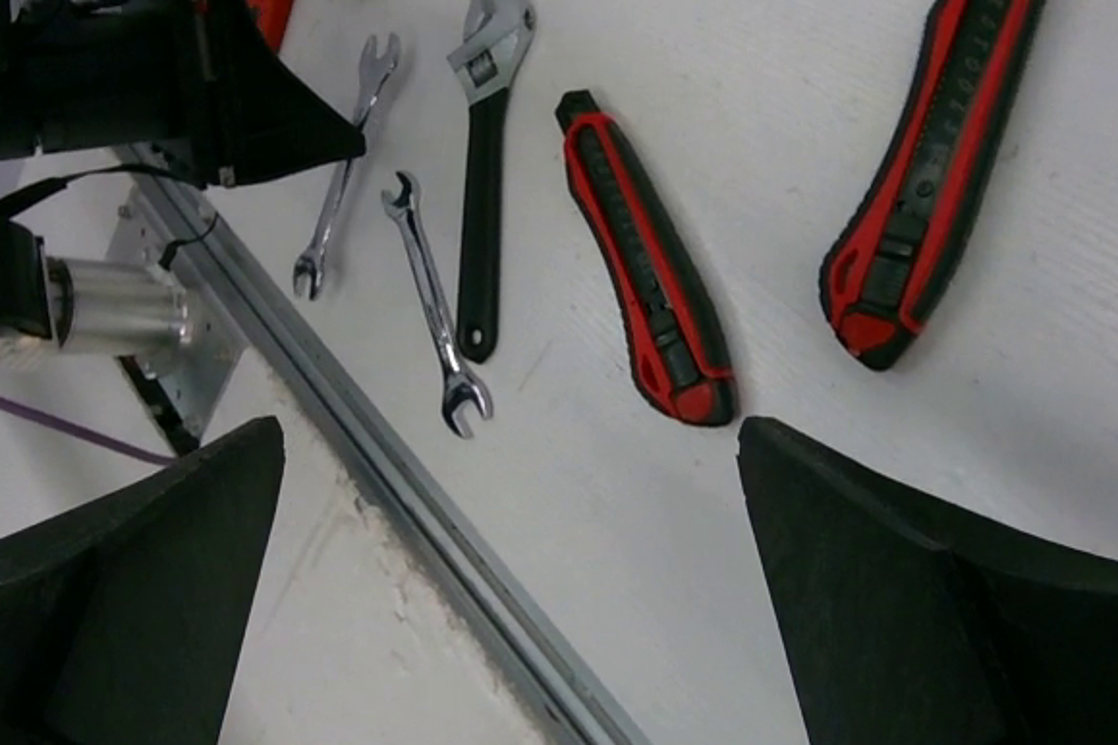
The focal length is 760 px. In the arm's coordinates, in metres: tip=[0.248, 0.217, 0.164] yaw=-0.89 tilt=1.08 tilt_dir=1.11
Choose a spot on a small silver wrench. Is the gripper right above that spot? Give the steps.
Small silver wrench: at (377, 68)
Spot straight below the gripper: (794, 405)
Offset right in the picture ≈ -0.225 m
Offset up in the picture ≈ 0.190 m
Picture right, in the arm's axes = (cos(yaw), sin(yaw)) = (cos(-0.89), sin(-0.89)) = (0.629, -0.777)
Picture up, in the arm's axes = (-sin(yaw), cos(yaw)) = (0.777, 0.629)
Move = offset right * picture right + offset up * picture up = -0.225 * (0.629, -0.777) + 0.190 * (0.777, 0.629) = (0.006, 0.294) m
Target = tip + move = (0.248, 0.217) + (0.006, 0.294) = (0.254, 0.511) m
Length of the move = sqrt(0.006^2 + 0.294^2) = 0.294 m
Lined up (within 0.02 m)? 0.294 >= 0.02, so no
